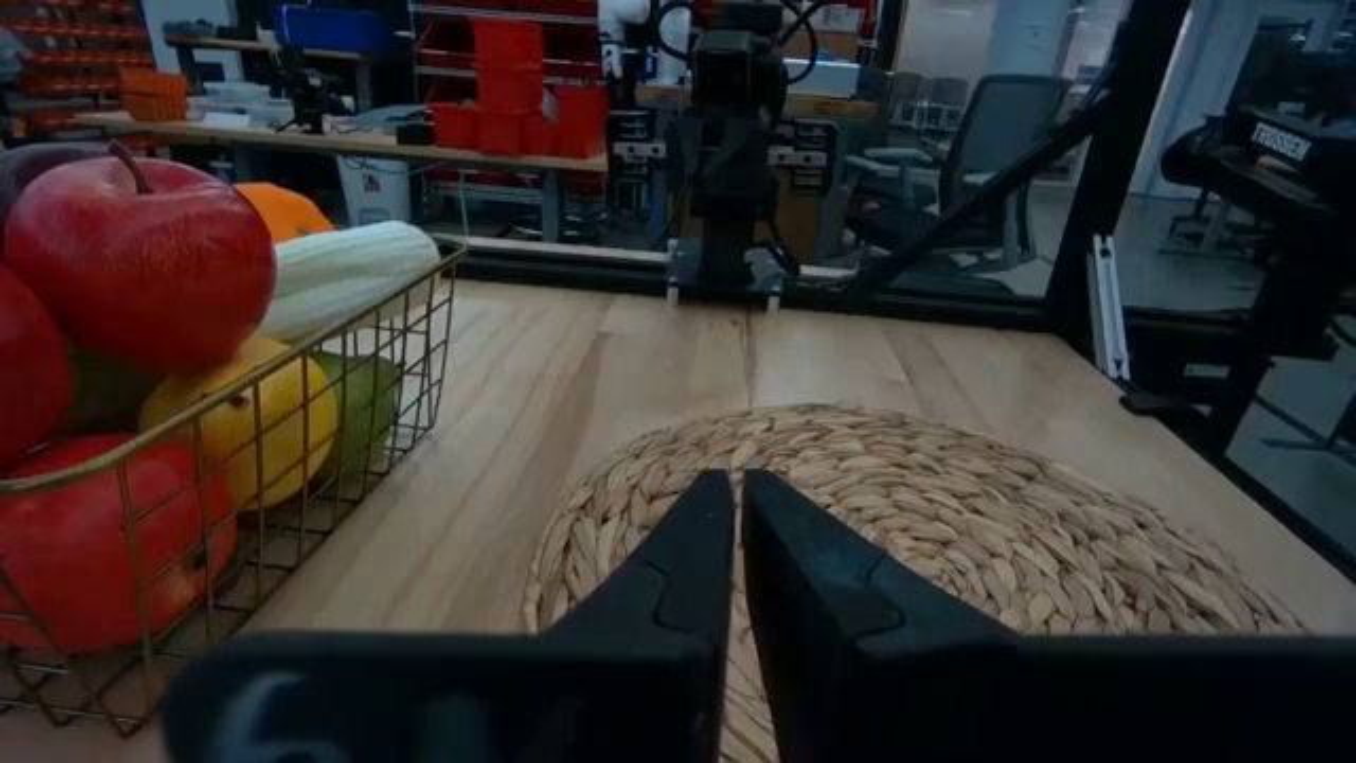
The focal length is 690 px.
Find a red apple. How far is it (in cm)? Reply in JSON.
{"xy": [138, 244], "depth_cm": 23.0}
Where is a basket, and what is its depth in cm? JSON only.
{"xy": [58, 685], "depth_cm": 25.5}
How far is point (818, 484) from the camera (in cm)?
41.4
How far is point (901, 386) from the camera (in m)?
0.577
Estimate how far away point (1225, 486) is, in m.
0.466
